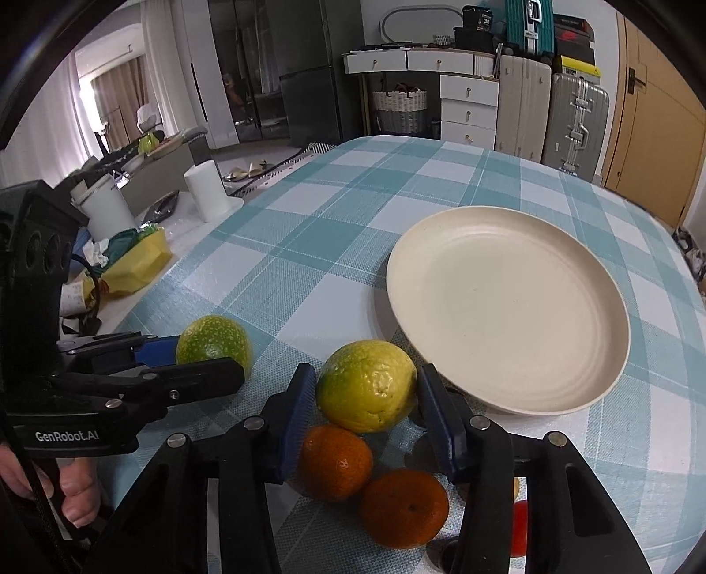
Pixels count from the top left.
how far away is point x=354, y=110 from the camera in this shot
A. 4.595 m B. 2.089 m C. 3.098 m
B
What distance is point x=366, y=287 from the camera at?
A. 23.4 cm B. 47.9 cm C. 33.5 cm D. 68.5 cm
A
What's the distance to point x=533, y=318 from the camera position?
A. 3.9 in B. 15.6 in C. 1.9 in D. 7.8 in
D
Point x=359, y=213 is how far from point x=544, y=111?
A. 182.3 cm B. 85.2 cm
A
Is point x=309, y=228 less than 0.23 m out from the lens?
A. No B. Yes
A
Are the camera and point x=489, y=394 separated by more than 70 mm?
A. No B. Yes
B
